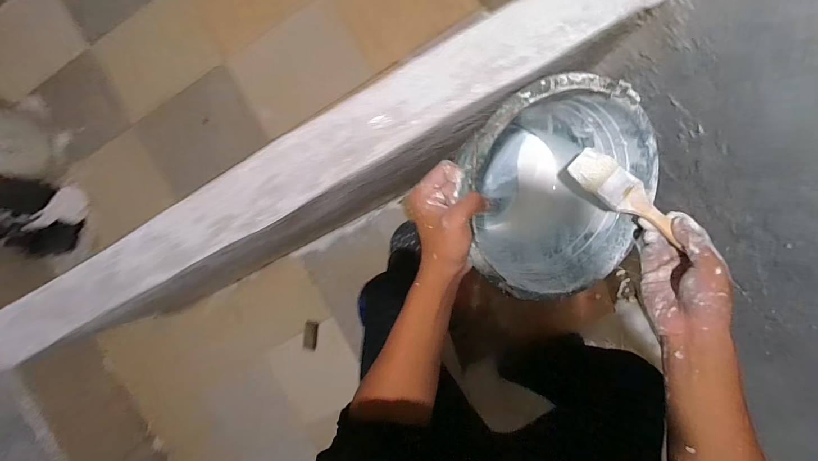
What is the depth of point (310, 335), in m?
1.234
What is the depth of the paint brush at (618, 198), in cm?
41.9
